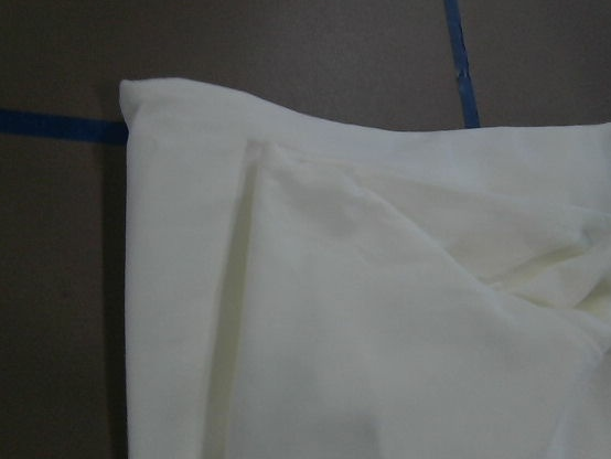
Given 10 cm, is point (266, 266) nearer the camera than that? Format: JSON Answer: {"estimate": false}
Given 54 cm, is point (76, 63) nearer the camera than that? Format: JSON Answer: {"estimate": true}
Given 31 cm, is point (364, 396) nearer the camera than that? Format: JSON Answer: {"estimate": true}
Given 40 cm, is point (114, 438) nearer the camera than that? Format: JSON Answer: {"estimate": true}
Given 50 cm, is point (533, 359) nearer the camera than that? Format: JSON Answer: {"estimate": true}
Given 8 cm, is point (202, 184) nearer the camera than that? Format: JSON Answer: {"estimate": false}
What's the length of the vector from point (266, 266) to point (478, 249) (centimeters)? Format: JSON Answer: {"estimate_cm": 10.5}
the camera and point (478, 249) less than 20 cm apart? Format: JSON Answer: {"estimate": false}
